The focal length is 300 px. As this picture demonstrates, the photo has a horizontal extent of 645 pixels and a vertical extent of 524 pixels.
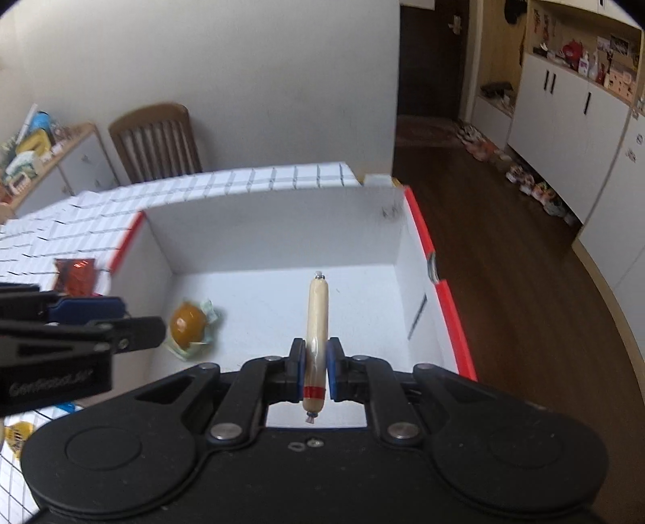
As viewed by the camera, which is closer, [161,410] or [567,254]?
[161,410]

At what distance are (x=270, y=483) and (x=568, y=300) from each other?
158.6 cm

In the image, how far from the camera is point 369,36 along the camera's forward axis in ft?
2.537

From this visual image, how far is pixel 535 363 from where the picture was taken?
0.898 meters

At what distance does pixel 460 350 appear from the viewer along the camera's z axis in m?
0.153

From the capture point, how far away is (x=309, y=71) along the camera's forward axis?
87.2 centimetres

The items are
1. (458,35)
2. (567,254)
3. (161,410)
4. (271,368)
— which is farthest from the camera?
(458,35)

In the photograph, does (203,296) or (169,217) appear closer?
(169,217)

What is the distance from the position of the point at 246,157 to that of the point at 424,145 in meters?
1.534

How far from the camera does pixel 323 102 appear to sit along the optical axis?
96.6 cm

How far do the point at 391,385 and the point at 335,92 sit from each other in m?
1.101

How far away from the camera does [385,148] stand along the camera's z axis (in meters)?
1.117

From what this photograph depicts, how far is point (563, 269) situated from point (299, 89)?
4.986 ft

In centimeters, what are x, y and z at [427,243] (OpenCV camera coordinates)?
(8.1, -2.3, 21.1)

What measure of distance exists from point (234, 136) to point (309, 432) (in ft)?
3.885

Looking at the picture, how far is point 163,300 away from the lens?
29.9 cm

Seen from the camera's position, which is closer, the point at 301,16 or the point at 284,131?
the point at 301,16

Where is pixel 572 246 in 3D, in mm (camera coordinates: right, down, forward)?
(1470, -162, 1254)

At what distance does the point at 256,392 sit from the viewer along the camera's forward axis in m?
0.075

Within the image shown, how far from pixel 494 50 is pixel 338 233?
8.885ft

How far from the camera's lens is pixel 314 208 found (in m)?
0.274

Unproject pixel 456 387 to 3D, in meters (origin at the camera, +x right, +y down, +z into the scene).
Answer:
(0.041, 0.034, 0.078)

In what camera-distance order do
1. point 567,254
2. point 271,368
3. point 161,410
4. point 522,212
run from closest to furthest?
point 161,410, point 271,368, point 567,254, point 522,212
